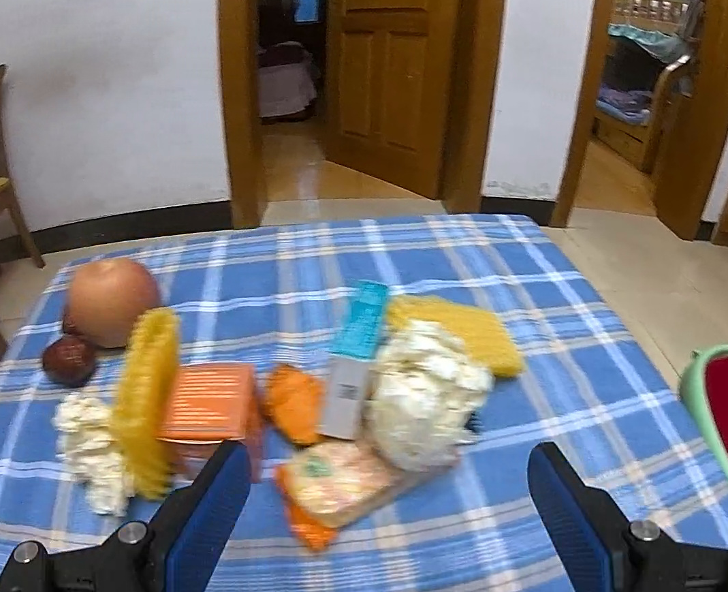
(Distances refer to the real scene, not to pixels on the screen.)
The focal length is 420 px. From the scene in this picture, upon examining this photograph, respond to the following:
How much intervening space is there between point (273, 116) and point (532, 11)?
2.37m

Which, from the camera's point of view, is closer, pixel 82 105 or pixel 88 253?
pixel 82 105

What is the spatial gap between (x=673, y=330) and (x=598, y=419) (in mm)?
1316

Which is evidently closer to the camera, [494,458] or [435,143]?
[494,458]

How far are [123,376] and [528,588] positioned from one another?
0.21m

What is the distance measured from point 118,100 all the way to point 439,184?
4.605ft

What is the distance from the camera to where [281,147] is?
8.457 ft

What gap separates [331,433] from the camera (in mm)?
199

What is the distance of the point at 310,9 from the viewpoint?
3480mm

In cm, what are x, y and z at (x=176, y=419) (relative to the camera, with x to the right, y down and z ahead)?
(-9.3, 5.9, 18.5)

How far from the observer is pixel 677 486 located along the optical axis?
0.604ft

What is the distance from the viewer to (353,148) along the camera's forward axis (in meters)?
2.14

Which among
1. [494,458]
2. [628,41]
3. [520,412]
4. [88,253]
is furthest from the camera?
[628,41]

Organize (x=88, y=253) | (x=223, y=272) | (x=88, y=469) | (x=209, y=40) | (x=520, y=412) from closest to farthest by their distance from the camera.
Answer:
1. (x=88, y=469)
2. (x=520, y=412)
3. (x=223, y=272)
4. (x=209, y=40)
5. (x=88, y=253)

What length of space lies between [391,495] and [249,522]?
0.07m

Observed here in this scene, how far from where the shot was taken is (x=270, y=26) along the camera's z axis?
11.442 feet

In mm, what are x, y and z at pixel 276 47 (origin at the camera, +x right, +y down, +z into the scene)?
(-803, -2207, 3187)

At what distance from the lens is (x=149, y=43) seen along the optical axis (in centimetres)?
114.8

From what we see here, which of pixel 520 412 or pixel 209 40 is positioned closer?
pixel 520 412

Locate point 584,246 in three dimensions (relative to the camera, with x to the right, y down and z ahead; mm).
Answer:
(930, -226, 1599)

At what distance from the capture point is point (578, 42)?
1.23m

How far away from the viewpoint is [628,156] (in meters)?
2.96

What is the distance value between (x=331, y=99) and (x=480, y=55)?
1.03 metres
